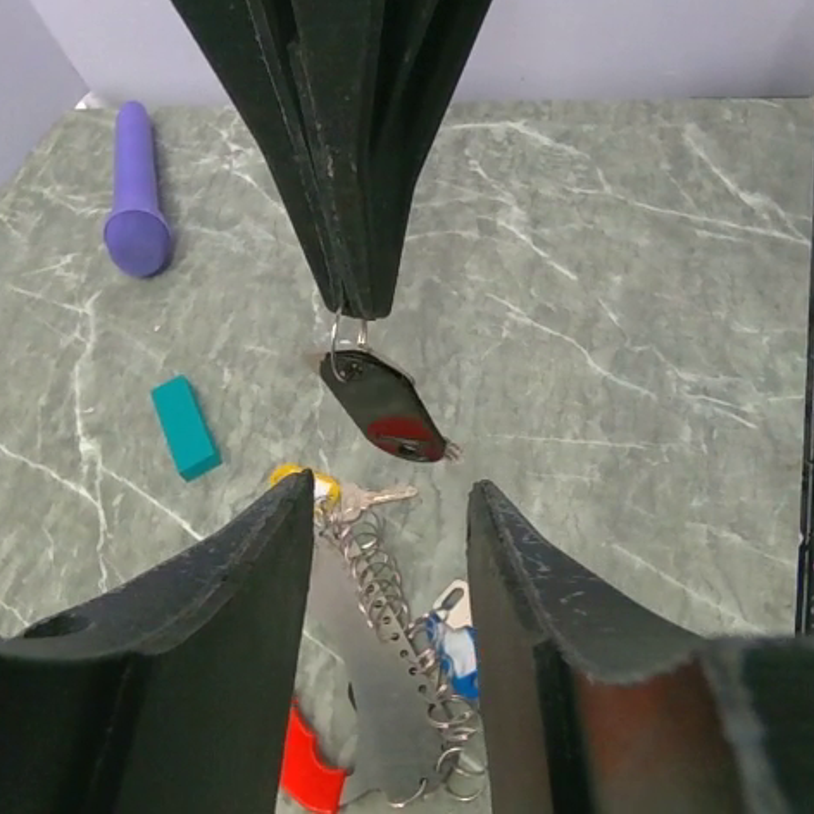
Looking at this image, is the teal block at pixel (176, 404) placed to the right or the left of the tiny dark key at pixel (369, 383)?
left
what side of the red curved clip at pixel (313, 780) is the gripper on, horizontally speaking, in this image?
right
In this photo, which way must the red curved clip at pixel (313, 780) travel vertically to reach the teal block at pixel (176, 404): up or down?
up
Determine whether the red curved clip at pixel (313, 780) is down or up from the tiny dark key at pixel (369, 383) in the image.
down
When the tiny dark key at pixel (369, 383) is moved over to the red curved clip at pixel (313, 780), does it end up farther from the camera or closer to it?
farther
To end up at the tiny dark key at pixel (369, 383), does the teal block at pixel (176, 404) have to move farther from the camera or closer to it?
closer
